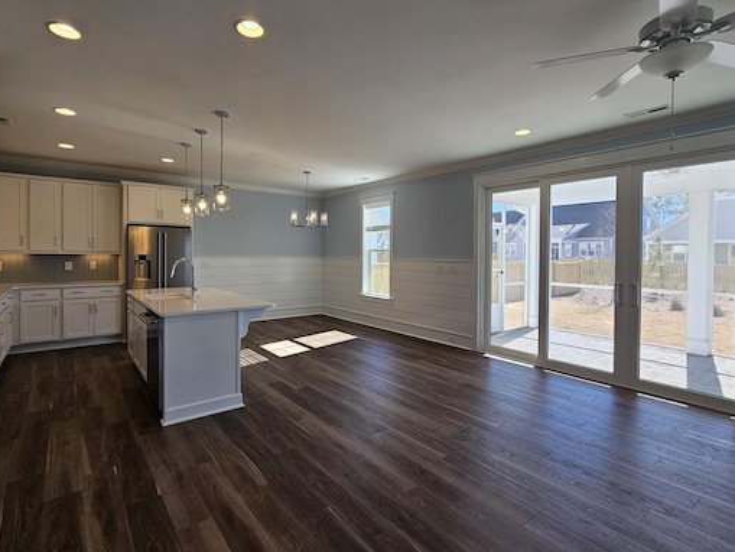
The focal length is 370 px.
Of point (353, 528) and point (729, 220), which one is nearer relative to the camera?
point (353, 528)

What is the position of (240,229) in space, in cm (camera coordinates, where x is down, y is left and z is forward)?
(-92, 247, 709)

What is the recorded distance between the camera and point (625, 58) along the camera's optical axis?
2.48 m

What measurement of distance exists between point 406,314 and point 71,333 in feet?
16.1

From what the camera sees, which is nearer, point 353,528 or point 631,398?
point 353,528

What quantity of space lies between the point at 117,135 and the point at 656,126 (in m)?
5.65

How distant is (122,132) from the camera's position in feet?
12.9

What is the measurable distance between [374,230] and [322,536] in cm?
559

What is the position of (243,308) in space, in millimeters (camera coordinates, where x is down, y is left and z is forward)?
(278, 1107, 3296)

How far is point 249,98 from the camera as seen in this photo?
3.07m

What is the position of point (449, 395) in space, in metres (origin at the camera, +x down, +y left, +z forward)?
(1.15, -0.79, 3.78)

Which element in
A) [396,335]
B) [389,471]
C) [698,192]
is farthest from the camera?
[396,335]

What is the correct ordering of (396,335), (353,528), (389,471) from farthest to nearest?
(396,335), (389,471), (353,528)

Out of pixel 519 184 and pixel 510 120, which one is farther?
pixel 519 184

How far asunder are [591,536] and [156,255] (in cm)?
583

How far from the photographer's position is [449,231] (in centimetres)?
565

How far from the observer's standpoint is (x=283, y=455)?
2.63 metres

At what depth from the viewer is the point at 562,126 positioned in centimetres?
383

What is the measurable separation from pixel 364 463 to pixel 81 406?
103 inches

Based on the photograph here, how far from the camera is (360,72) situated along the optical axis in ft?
8.60

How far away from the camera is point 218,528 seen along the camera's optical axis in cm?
195

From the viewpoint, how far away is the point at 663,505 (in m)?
2.24

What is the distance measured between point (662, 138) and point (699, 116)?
1.01 ft
